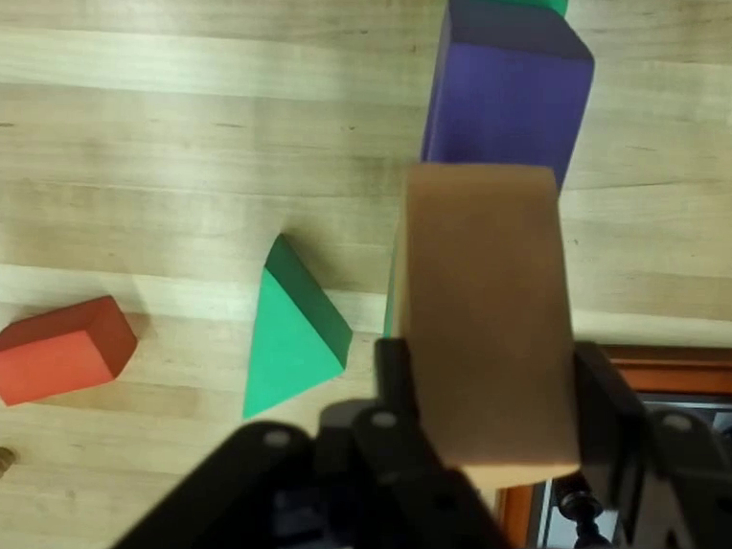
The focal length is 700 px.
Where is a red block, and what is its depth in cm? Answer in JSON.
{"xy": [48, 360], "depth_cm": 38.9}
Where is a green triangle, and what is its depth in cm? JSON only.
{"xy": [288, 349], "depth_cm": 36.7}
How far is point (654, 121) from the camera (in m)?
0.326
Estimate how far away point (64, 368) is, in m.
0.391
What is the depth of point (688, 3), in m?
0.299
